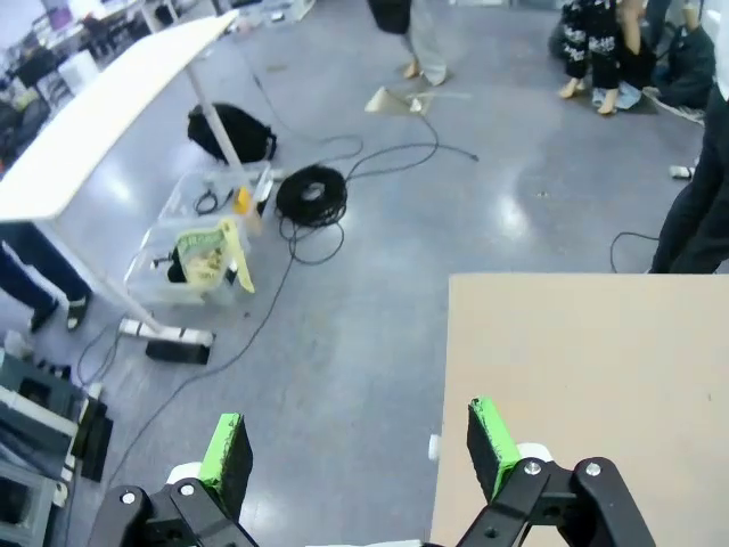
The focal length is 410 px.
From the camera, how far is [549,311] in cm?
44.6

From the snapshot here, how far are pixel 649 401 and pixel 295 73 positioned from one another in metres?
3.06

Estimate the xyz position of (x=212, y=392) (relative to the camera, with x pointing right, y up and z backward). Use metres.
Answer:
(-0.572, -0.434, -1.470)

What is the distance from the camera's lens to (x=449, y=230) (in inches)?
65.51

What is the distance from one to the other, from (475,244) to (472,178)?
394 millimetres

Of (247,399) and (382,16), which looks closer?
(247,399)

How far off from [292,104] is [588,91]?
189.0 cm

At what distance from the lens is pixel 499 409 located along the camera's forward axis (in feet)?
1.30

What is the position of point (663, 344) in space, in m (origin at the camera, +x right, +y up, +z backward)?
(0.350, -0.077, -0.388)

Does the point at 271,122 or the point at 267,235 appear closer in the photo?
the point at 267,235

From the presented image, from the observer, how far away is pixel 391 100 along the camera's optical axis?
231.5 centimetres

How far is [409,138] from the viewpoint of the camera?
206.5cm

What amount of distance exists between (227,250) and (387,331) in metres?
0.71

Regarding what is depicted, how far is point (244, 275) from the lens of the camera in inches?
63.79

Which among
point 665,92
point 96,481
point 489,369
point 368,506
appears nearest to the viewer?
point 489,369

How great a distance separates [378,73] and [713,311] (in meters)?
2.61

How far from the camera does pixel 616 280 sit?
0.45 metres

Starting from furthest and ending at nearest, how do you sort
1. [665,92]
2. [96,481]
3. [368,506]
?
[665,92]
[96,481]
[368,506]

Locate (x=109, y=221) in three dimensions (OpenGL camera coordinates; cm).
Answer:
(-159.1, 35.8, -226.1)

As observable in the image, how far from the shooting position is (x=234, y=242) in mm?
1548

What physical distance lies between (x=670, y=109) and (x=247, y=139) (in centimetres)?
255.8

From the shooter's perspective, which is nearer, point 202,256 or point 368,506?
point 368,506

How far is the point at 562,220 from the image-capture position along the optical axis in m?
1.58
